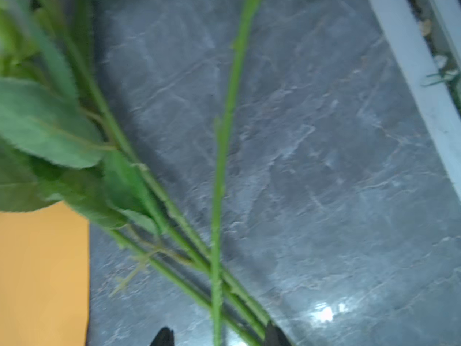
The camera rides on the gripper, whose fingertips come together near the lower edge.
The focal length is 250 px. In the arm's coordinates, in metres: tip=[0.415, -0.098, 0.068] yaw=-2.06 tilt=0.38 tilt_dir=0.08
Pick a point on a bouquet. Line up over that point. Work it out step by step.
Bouquet: pixel (18, 136)
Spot straight below the gripper: (234, 278)
Error right in the picture ~ -0.088 m
Error up in the picture ~ 0.074 m
Picture right, in the arm's axes = (cos(yaw), sin(yaw)) = (cos(-2.06), sin(-2.06)) = (-0.470, -0.883)
Picture up, in the arm's axes = (-sin(yaw), cos(yaw)) = (0.883, -0.470)
Move = error right * picture right + error up * picture up = -0.088 * (-0.470, -0.883) + 0.074 * (0.883, -0.470) = (0.107, 0.043) m
Target = tip + move = (0.415, -0.098) + (0.107, 0.043) = (0.522, -0.055) m
Distance to move = sqrt(0.107**2 + 0.043**2) = 0.115 m
Lined up already (within 0.02 m)? 0.115 >= 0.02, so no
